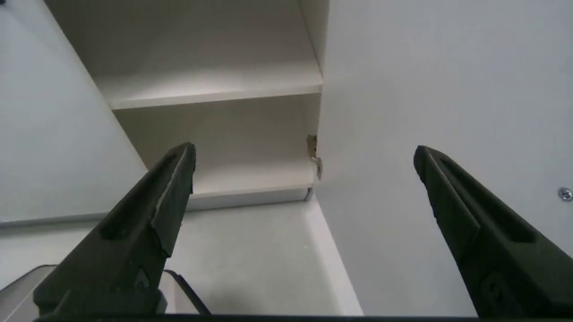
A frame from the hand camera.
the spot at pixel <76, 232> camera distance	0.78 m
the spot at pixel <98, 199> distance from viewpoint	0.68 m
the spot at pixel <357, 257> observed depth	0.52 m
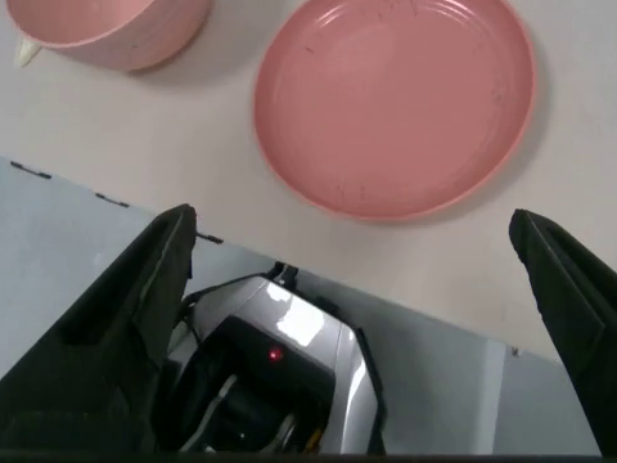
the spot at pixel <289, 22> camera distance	0.30 m
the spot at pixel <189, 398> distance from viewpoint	0.94 m
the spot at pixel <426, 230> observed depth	0.27 m
